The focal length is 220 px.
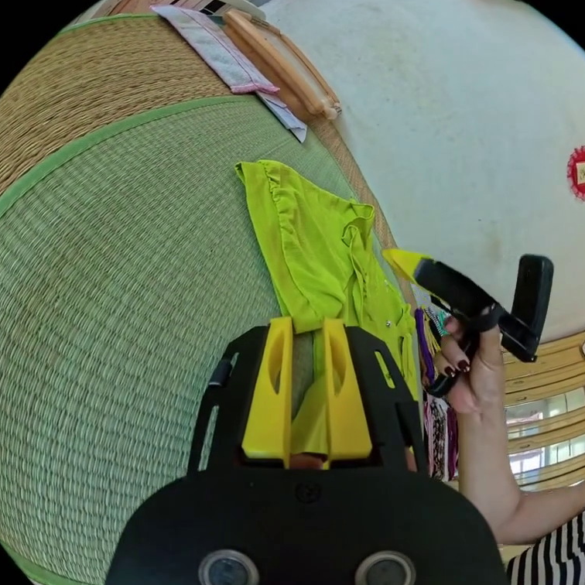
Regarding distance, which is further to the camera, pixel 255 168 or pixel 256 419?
pixel 255 168

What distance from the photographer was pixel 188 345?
11.6cm

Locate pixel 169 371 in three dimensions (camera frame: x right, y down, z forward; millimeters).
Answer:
(-67, 40, 101)

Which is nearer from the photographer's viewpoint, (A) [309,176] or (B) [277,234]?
(B) [277,234]

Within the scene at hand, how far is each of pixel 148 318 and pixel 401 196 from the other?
0.895 meters

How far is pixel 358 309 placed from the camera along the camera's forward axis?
316 mm

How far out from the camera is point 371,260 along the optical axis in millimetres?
457

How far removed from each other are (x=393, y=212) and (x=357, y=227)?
0.549 meters

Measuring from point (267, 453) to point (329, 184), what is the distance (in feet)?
1.445

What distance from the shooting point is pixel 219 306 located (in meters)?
0.142

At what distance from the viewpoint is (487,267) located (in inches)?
31.78

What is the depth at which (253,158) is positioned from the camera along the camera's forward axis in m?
0.223

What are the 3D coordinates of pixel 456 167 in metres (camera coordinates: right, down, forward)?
(0.565, -0.476, 0.581)

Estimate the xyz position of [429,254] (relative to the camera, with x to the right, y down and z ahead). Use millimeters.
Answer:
(624, -196, 881)

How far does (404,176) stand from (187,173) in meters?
0.796

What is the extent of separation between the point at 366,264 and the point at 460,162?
639mm

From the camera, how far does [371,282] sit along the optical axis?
0.405 metres

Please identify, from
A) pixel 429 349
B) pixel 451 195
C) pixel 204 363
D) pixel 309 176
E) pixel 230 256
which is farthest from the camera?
pixel 429 349

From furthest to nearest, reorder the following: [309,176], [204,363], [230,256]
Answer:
[309,176]
[230,256]
[204,363]

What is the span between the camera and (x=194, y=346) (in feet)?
0.391

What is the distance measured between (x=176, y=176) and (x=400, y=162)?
0.788 meters

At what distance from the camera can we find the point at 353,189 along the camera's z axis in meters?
0.537

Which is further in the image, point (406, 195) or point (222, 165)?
point (406, 195)
